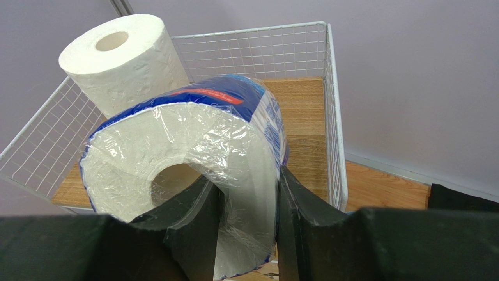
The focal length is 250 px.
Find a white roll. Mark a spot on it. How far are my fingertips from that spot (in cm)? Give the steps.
Where the fingertips would meet: pixel (245, 168), depth: about 14.9 cm
White roll: pixel (120, 61), depth: about 22.7 cm
Forward = object depth - fingertip depth = 22.7 - 14.9 = 7.8 cm
Right of the fingertips: about -11.4 cm
Down from the fingertips: about -8.8 cm
Distance = sqrt(forward^2 + right^2 + down^2) = sqrt(7.8^2 + (-11.4)^2 + (-8.8)^2) = 16.4 cm
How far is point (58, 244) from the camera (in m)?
0.032
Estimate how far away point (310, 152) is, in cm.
25.2
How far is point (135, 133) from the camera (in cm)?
10.8
